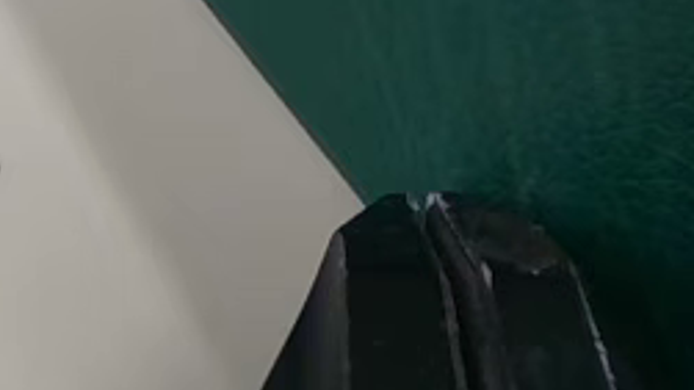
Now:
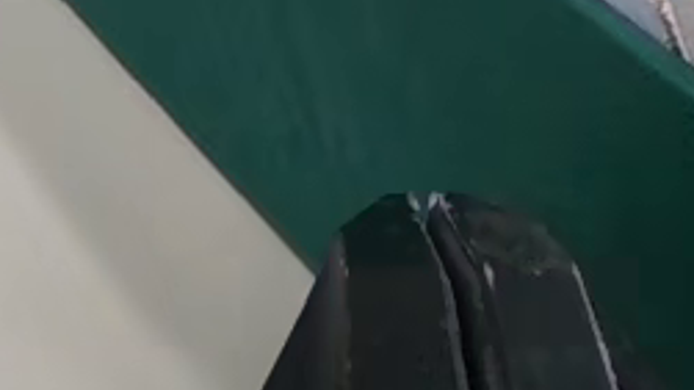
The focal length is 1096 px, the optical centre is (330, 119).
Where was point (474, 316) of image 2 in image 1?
on the gripper
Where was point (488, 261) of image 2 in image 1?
on the gripper
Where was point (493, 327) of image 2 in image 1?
on the gripper
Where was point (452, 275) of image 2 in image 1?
on the gripper
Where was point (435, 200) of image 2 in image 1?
on the gripper
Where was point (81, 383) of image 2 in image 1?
out of view
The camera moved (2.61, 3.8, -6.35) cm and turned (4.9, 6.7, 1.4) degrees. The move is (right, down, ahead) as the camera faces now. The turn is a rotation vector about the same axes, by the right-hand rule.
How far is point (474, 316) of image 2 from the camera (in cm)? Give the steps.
In image 1: it moves with the camera, so can't triangulate
Depth by eye ≈ 6.9 cm
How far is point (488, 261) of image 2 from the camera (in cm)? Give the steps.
In image 1: it moves with the camera, so can't triangulate
Depth by eye ≈ 7.4 cm
